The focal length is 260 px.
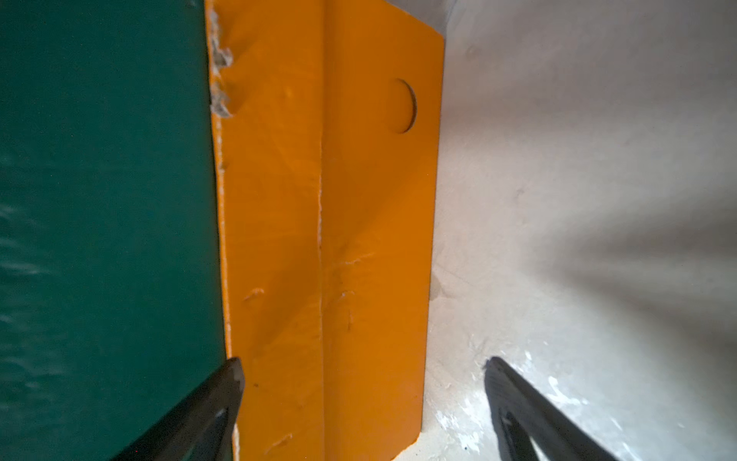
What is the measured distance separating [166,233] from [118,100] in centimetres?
4.0

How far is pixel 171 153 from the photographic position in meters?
0.086

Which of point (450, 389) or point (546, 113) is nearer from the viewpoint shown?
point (546, 113)

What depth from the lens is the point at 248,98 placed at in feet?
0.305

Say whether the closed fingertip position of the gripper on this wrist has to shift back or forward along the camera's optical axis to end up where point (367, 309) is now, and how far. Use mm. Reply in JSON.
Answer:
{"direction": "forward", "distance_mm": 45}

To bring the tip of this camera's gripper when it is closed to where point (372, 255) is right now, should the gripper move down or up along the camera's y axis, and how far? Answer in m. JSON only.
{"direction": "up", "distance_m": 0.037}

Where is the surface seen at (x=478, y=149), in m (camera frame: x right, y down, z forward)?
(0.060, -0.039, 0.138)

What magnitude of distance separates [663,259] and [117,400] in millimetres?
188

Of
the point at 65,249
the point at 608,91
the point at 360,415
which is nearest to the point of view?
the point at 65,249

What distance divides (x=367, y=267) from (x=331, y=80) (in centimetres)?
8.4

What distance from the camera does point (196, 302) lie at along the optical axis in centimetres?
9.6

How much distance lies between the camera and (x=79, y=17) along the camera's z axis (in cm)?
7.1

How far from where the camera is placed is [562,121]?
10.7 centimetres

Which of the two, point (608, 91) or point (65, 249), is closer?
point (65, 249)

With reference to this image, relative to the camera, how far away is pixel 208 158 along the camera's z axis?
0.092 m

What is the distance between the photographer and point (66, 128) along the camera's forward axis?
2.85 inches

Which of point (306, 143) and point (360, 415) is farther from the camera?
point (360, 415)

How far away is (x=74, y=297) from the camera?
77mm

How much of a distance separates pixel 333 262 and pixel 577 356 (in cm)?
11.1

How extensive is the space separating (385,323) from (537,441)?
8.8 cm

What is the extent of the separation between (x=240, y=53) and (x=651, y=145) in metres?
0.144

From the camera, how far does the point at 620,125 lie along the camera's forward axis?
93 mm

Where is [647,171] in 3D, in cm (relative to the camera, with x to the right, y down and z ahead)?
(9.8, -1.8, 8.9)

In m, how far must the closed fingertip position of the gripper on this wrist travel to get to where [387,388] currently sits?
0.076

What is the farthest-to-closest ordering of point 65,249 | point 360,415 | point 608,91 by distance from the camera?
1. point 360,415
2. point 608,91
3. point 65,249

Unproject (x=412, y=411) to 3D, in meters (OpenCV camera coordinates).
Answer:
(0.032, 0.116, 0.177)

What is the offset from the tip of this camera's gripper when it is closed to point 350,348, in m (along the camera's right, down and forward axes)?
(-0.008, 0.008, 0.041)
